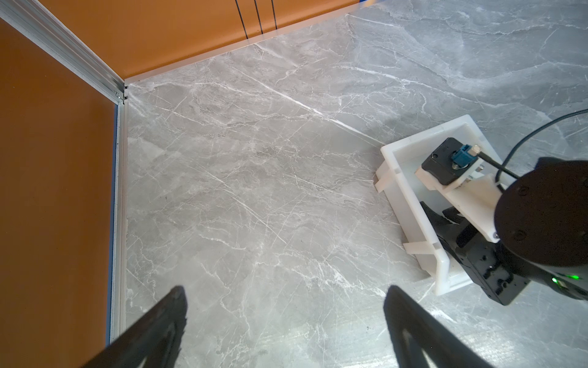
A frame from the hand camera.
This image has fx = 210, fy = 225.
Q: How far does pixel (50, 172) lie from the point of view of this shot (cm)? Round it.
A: 33 cm.
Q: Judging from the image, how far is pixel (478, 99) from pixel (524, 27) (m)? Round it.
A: 0.18 m.
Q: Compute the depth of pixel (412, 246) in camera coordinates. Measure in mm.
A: 274 mm.
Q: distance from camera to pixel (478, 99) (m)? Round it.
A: 0.35 m.
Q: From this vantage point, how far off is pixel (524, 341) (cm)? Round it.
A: 25 cm.
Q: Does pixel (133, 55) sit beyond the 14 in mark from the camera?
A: Yes.
